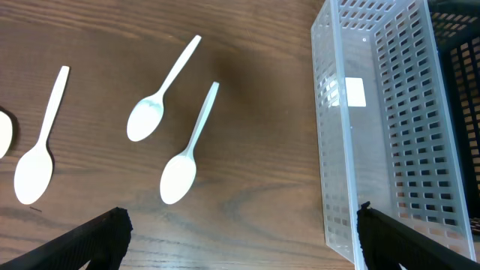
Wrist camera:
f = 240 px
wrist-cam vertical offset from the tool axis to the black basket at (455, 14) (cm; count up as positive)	7.5
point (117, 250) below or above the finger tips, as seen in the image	below
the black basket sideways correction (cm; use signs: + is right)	30.0
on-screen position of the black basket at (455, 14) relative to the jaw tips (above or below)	above
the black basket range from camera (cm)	33.9
